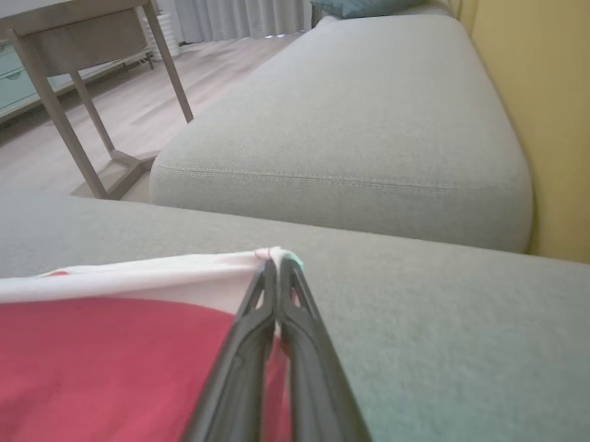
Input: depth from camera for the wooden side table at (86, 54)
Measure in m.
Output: It's about 0.801 meters away.
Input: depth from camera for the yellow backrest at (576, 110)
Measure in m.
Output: It's about 0.337 meters away.
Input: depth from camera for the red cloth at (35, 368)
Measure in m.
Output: It's about 0.148 meters away.
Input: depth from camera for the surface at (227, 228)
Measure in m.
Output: It's about 0.276 meters away.
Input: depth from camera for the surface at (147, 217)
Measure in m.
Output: It's about 0.303 meters away.
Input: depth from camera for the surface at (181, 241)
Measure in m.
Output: It's about 0.258 meters away.
